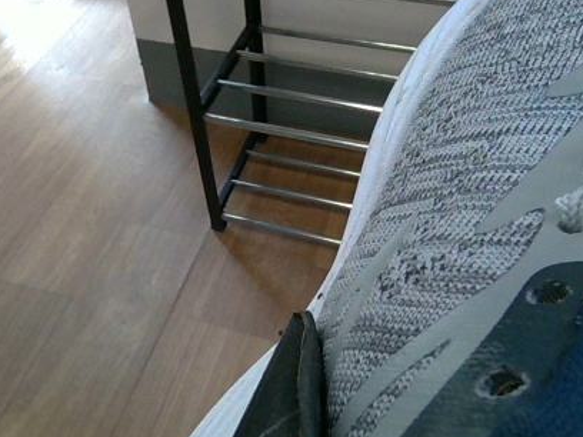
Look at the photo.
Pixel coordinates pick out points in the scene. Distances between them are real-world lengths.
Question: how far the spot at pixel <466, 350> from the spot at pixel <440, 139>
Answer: approx. 4.9 cm

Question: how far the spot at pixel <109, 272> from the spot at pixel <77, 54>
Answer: approx. 58.6 cm

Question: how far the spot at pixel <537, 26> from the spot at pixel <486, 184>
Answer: approx. 4.6 cm

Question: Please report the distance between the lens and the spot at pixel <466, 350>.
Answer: approx. 7.0 cm

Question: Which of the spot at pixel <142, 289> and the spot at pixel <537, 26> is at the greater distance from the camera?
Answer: the spot at pixel <142, 289>

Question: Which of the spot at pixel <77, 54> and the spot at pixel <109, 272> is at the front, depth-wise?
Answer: the spot at pixel <109, 272>

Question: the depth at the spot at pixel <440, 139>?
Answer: approx. 10.7 cm

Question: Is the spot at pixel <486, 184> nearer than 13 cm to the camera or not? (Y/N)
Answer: Y

